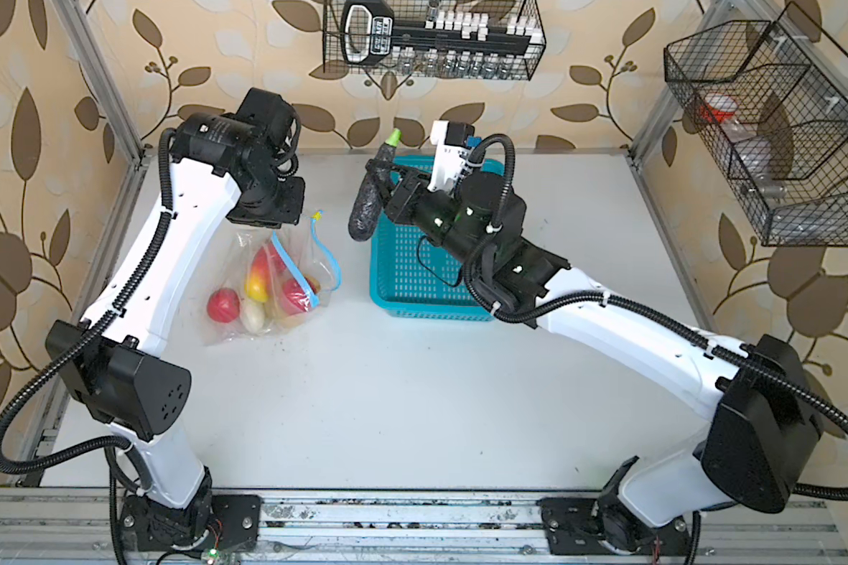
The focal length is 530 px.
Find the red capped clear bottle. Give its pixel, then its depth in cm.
(717, 108), 82.0 cm
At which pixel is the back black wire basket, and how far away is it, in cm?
(412, 15), 87.3 cm
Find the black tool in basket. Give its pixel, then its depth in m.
(367, 23), 0.836 m
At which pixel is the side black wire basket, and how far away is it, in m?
(812, 153), 0.745 m
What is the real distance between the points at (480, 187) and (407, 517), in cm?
50.7
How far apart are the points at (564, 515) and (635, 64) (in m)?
0.846
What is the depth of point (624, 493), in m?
0.631
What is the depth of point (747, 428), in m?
0.409
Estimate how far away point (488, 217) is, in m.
0.547
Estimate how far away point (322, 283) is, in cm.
88.1
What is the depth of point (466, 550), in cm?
73.8
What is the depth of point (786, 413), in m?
0.462
